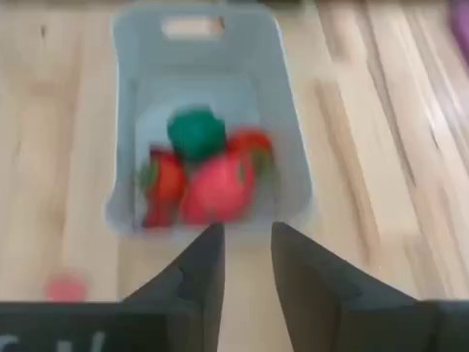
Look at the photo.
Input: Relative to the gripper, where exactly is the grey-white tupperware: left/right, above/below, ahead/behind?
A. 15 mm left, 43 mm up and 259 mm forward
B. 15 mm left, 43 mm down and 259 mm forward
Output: A.
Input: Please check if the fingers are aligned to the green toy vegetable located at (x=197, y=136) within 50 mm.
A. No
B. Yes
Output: B.
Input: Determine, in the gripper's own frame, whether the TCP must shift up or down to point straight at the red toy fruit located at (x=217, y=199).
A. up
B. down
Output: B.
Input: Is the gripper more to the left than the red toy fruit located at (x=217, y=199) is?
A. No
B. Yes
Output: A.
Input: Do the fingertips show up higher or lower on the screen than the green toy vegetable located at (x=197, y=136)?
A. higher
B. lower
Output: B.
